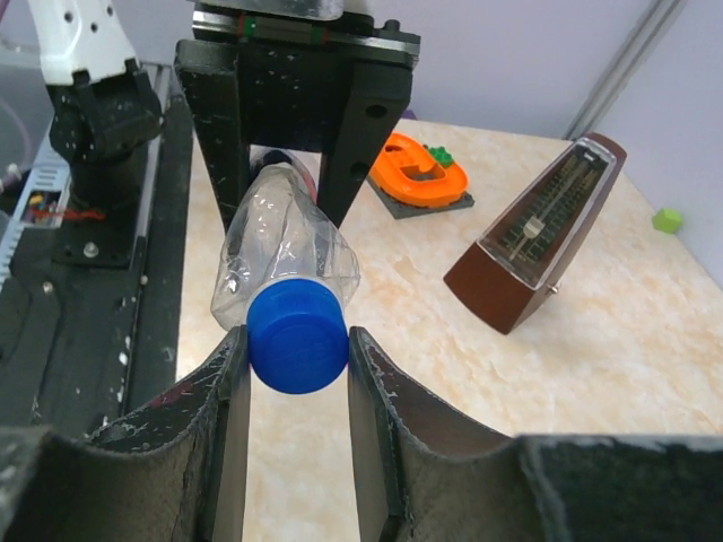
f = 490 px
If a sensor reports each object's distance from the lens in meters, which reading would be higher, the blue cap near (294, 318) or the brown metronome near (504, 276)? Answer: the brown metronome
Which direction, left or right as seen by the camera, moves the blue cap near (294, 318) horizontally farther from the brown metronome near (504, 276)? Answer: left
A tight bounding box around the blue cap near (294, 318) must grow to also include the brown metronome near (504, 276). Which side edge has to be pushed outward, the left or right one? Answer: right
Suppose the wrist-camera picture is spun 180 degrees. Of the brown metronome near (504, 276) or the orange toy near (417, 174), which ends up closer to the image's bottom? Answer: the orange toy
